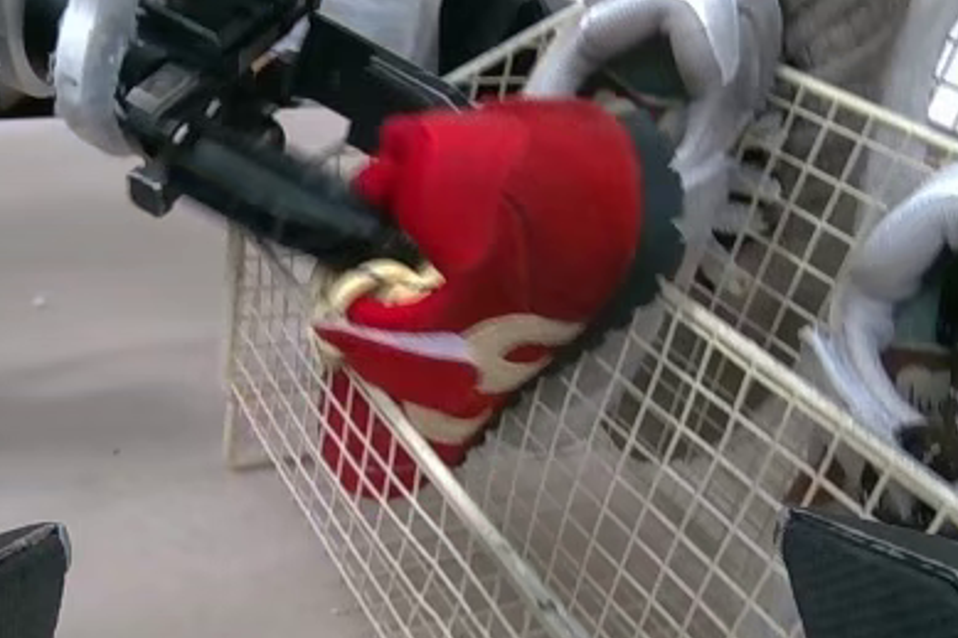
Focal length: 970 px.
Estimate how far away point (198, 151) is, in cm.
24.5
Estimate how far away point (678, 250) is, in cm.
22.5
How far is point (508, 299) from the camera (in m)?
0.221
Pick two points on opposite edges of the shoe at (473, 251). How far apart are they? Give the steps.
Physical size ≈ 9.5 cm
Opposite edges: (333, 369), (630, 121)
Apparent size = √((630 - 333)² + (369 - 121)²) = 387 px
